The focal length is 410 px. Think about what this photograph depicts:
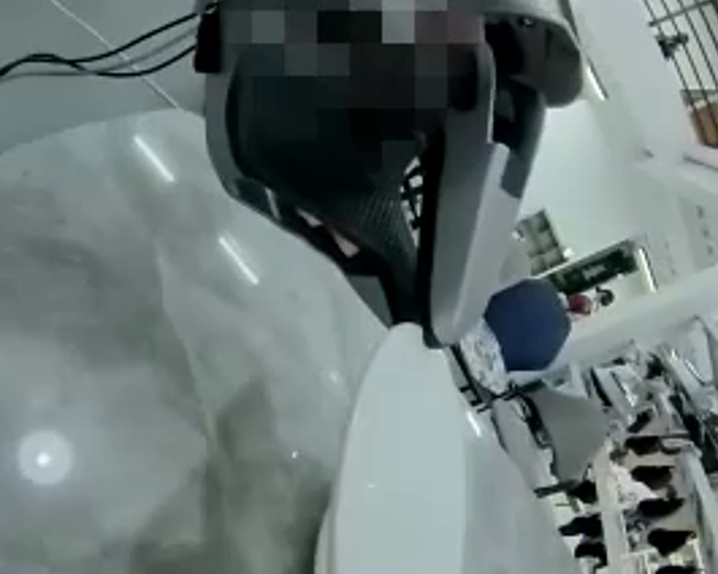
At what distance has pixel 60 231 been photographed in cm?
16.1

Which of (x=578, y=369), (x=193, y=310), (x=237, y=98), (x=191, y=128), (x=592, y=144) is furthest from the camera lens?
(x=592, y=144)

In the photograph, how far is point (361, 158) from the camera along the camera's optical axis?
157 millimetres

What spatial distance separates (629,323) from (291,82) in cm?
268.9

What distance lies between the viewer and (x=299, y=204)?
6.05 inches

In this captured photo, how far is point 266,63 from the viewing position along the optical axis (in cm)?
13.8

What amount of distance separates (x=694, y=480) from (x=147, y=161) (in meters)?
1.97

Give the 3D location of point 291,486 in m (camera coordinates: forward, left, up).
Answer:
(0.185, 0.035, -0.098)

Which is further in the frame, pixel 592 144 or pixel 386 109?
pixel 592 144

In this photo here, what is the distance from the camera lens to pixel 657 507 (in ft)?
5.65

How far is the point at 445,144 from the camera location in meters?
0.15

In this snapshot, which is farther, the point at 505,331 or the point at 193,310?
the point at 505,331

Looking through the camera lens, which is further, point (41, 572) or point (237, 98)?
point (237, 98)

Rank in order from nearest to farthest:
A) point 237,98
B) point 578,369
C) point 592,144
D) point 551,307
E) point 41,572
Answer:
point 41,572 < point 237,98 < point 551,307 < point 578,369 < point 592,144

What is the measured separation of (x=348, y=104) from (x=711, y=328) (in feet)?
8.62

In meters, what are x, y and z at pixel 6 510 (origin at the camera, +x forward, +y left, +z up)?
(0.088, 0.110, -0.060)

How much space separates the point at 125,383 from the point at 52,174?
108 millimetres

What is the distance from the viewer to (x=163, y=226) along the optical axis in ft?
0.70

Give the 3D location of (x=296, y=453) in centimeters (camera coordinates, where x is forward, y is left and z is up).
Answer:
(20.1, 3.3, -8.6)

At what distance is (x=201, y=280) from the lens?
21.5cm

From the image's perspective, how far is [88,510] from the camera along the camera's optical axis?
4.24 inches

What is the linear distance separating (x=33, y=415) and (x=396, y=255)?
5.77 inches

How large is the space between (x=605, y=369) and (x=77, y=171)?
8.595ft
